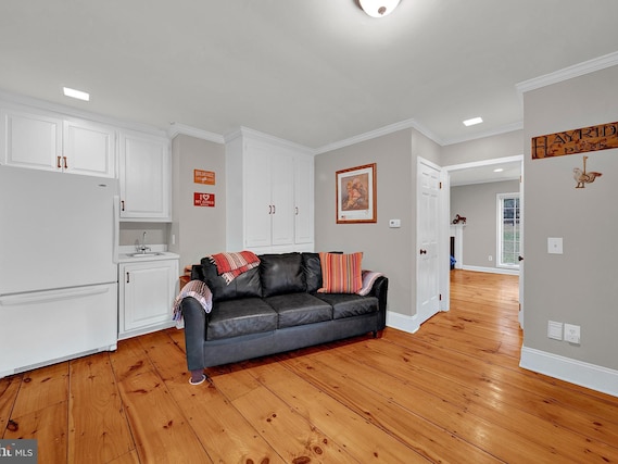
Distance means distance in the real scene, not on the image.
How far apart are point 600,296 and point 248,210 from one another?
11.4 ft

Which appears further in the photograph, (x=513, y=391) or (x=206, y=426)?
(x=513, y=391)

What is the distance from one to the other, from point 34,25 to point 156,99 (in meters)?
0.96

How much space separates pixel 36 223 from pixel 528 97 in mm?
4398

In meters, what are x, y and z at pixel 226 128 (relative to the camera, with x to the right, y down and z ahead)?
(-1.06, -1.32, 3.34)

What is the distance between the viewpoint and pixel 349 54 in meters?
1.92

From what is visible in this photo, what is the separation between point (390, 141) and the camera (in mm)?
3280

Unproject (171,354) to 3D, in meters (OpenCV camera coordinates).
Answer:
(-1.36, 1.21, 2.57)

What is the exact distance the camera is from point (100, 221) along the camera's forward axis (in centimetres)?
248

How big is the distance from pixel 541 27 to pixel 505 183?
20.7 feet

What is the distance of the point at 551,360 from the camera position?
7.18 feet

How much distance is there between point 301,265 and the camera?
327 centimetres

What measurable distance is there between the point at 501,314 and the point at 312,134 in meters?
3.69

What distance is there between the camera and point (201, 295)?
229 cm

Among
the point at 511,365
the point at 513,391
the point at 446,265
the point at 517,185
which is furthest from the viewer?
the point at 517,185

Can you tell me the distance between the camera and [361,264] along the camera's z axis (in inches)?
133

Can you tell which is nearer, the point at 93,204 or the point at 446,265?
the point at 93,204

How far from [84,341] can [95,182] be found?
4.88ft

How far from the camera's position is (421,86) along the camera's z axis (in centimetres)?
234

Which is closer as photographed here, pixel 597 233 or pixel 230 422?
pixel 230 422

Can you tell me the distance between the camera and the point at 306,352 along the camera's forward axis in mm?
2637

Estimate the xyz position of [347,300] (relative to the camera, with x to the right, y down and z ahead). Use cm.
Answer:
(41, 73, 279)

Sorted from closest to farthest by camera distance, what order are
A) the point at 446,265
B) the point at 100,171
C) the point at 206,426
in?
1. the point at 206,426
2. the point at 100,171
3. the point at 446,265
